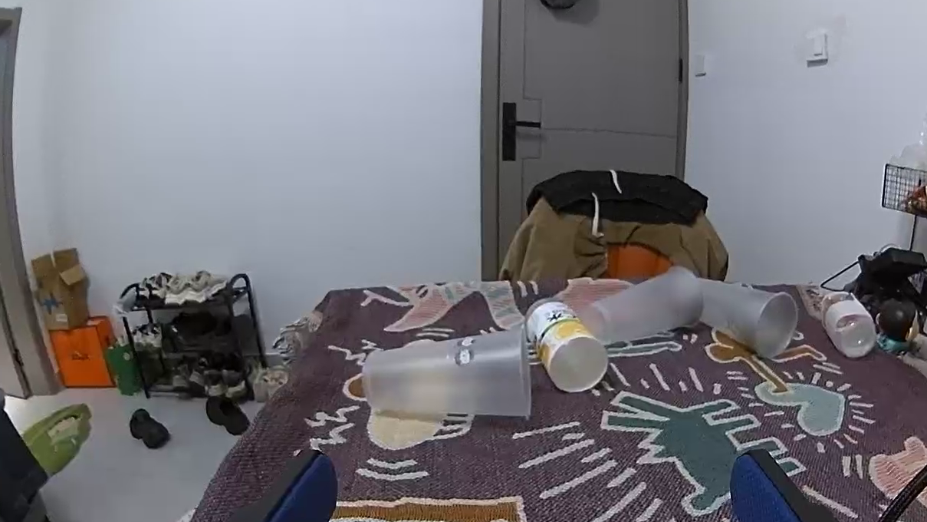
Q1. Teleop here, how wide is the frosted plastic cup located at (478, 374) so I can set the jaws (inches)?
A1. 2.7 inches

Q2. From the camera, how far is the frosted plastic cup located at (478, 374) (inches)?
A2. 16.1 inches

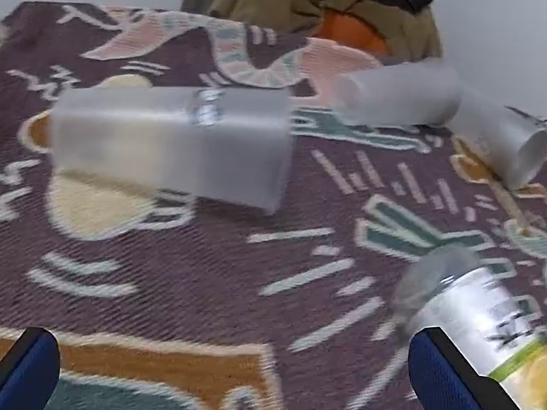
Q3. From the camera, how far is the frosted plastic cup located at (225, 143) (inches)?
A3. 10.1 inches

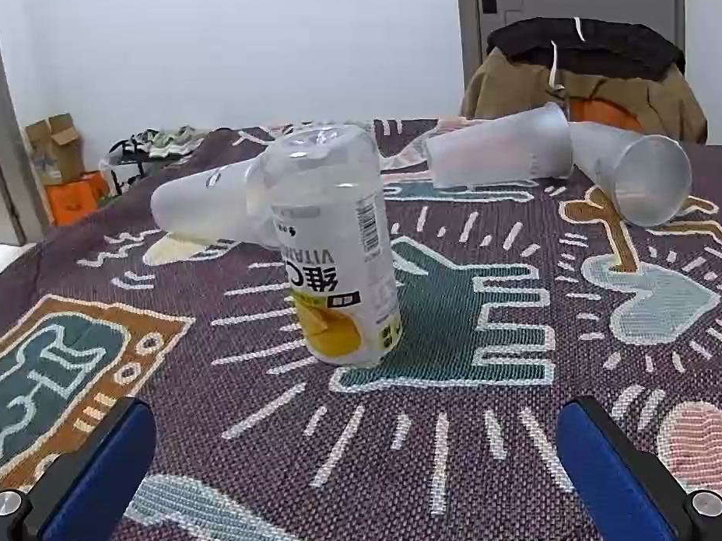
Q4. From the camera, how far is the patterned cloth located at (395, 516) (inches)?
A4. 7.6 inches

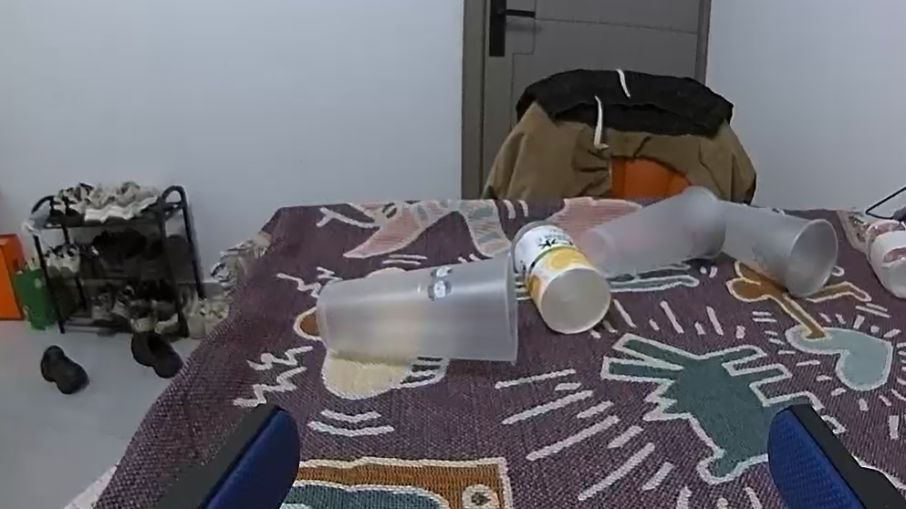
Q5. From the camera, how far is the frosted plastic cup located at (452, 311) (inches)?
A5. 16.0 inches

